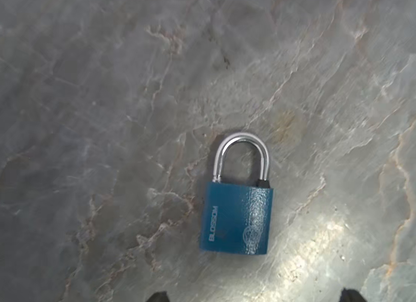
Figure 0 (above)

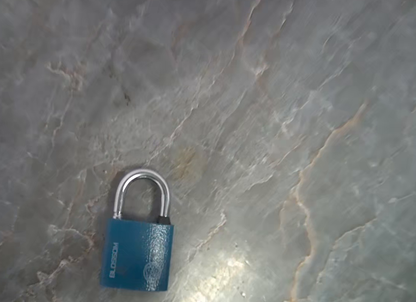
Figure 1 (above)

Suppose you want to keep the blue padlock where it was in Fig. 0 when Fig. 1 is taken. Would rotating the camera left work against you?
no

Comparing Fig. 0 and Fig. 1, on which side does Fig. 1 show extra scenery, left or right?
right

